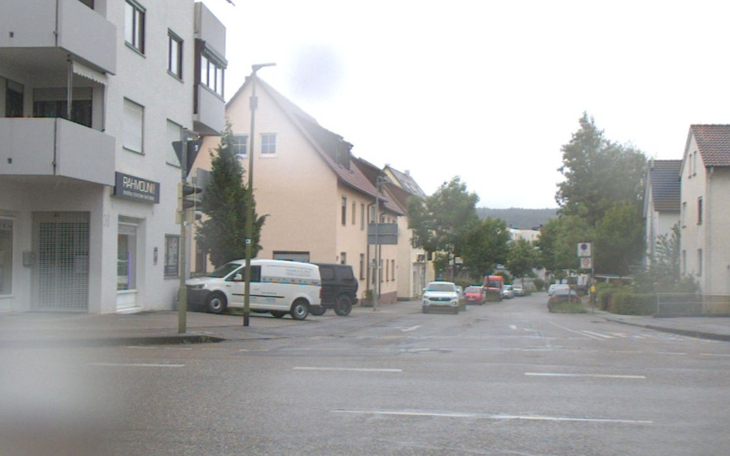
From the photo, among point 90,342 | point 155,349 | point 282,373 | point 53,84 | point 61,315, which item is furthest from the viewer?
point 53,84

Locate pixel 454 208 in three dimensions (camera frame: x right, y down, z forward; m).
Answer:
(5.52, -1.15, 64.84)

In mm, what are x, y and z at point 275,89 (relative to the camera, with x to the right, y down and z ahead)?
(-4905, -7179, 56064)

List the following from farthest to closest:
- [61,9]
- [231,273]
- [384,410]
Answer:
[231,273] > [61,9] > [384,410]

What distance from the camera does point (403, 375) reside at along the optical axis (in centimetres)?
1263

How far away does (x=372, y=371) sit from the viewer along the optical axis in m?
12.9

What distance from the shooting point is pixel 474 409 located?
32.6 feet

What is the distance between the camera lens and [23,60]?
24332 millimetres

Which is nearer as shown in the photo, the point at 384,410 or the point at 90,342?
the point at 384,410

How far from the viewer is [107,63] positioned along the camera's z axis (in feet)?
83.5

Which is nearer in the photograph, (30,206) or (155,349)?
(155,349)

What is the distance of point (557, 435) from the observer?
8470mm

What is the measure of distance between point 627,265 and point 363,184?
27.5 meters

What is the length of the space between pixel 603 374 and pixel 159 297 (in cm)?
2042

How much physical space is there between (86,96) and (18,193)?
9.82 feet

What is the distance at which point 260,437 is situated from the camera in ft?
27.8

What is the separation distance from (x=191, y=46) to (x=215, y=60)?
2.52 meters

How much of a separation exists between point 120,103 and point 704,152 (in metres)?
40.3

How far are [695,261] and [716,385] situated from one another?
51.3 m

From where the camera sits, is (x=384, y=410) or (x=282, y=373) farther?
(x=282, y=373)

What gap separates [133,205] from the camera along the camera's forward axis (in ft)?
93.4

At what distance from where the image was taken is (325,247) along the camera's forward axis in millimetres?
51960

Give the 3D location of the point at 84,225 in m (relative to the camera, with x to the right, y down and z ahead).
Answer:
(-7.28, -0.07, 26.29)
